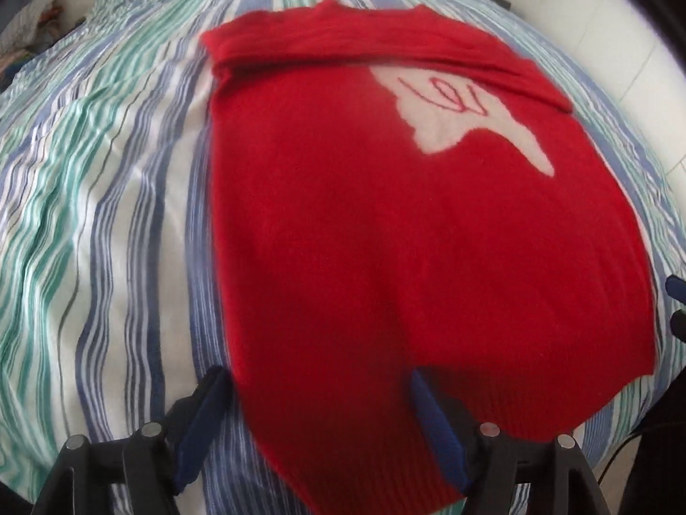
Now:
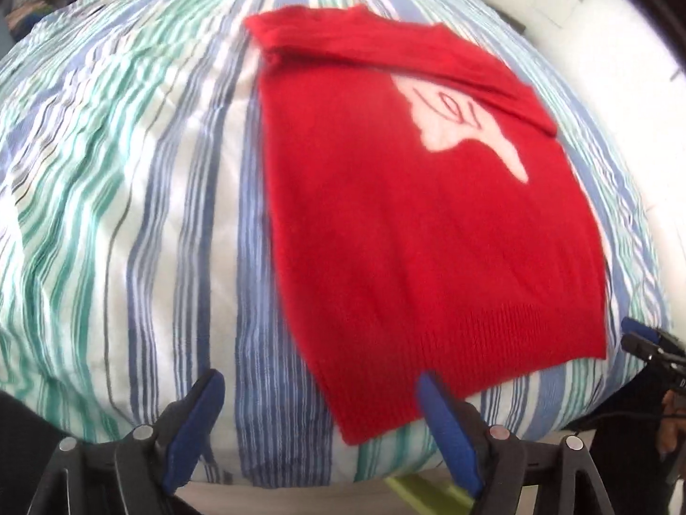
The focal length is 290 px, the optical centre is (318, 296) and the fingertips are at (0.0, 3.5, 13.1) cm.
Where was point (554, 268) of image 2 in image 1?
[596, 282]
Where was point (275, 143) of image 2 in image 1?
[225, 180]
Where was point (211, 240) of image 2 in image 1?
[159, 327]
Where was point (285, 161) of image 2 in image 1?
[237, 202]
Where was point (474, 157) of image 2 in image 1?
[483, 151]
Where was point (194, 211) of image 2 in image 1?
[136, 291]
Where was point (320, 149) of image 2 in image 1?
[283, 175]
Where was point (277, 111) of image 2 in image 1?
[228, 139]
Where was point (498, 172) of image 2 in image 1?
[515, 166]
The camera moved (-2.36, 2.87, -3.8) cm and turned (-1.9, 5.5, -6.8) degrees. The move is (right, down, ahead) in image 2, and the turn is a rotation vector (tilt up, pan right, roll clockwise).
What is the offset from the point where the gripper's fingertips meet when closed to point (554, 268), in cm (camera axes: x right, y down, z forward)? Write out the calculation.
Same point in image 1: (596, 282)
Lens distortion: too large to triangulate
Depth ≈ 17.0 cm
Right of the camera ≈ 18.5 cm
Down from the camera ≈ -2.2 cm
From the fingertips = (right, down, depth) − fingertips = (18.5, -2.2, 17.0) − (0.0, 3.5, 13.1) = (18.5, -5.7, 3.9) cm
Is that point where the fingertips would close? no
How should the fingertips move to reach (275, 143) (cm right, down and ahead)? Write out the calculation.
Same point in image 1: (225, 180)
Lens distortion: significant, but it mostly cancels in the depth
With the camera's turn undone = (225, 180) rotated by (1.9, -5.5, 6.8) degrees = (208, 152)
Shift in x = 208 − 275 = -67 px
Pixels from centre = 208 − 318 = -110 px
Depth = (focal length × move right − pixels from centre × move ahead) ÷ shift = (290 × (-2.36) − (-110) × (-3.8)) ÷ (-67) = (-684.4 − 418) ÷ (-67) = -1102.4 ÷ (-67) = 16.5 cm
Right of the camera ≈ -2.7 cm
Down from the camera ≈ -9.8 cm
From the fingertips = (right, down, depth) − fingertips = (-2.7, -9.8, 16.5) − (0.0, 3.5, 13.1) = (-2.7, -13.3, 3.4) cm
Is that point where the fingertips would close? no
